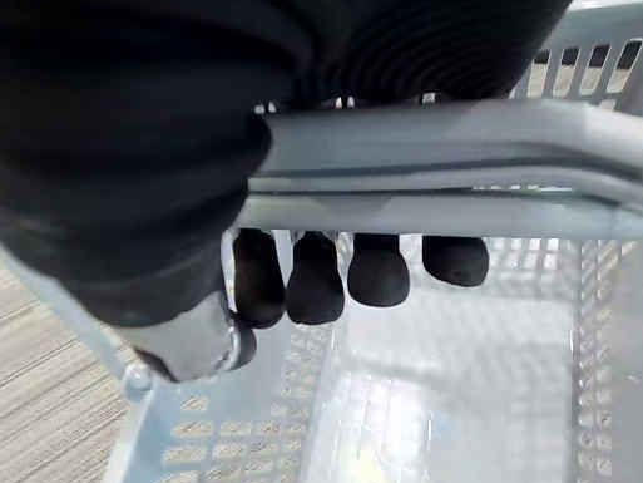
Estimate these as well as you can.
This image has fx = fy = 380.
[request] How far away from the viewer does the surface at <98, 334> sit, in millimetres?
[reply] 175 millimetres.
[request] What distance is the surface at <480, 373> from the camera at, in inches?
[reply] 11.9 inches.
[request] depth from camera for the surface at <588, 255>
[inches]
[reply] 11.6 inches.
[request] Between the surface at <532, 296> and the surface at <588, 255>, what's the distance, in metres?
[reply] 0.051 metres.
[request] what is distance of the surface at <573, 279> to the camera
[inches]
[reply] 12.4 inches.
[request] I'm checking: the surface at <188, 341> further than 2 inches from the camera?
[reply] Yes.
